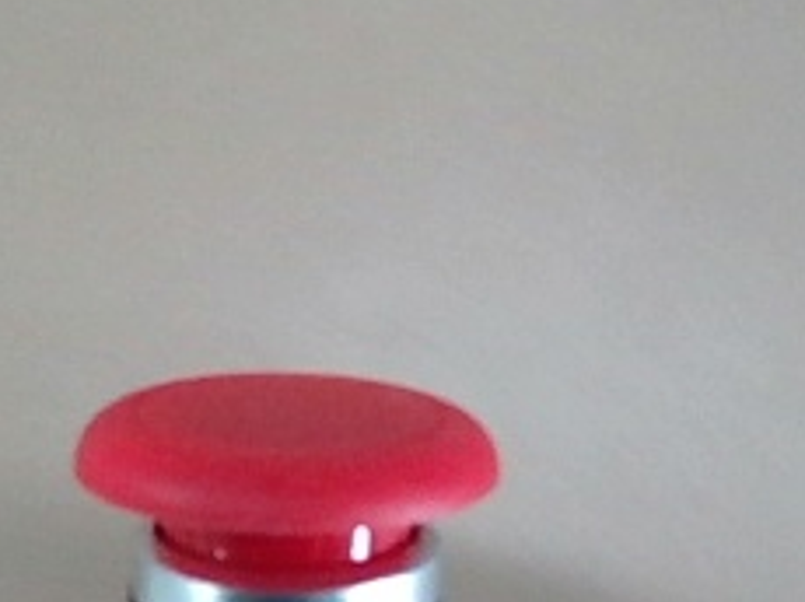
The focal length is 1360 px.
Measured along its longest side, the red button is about 3.8 cm.
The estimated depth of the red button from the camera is 12.0 cm.
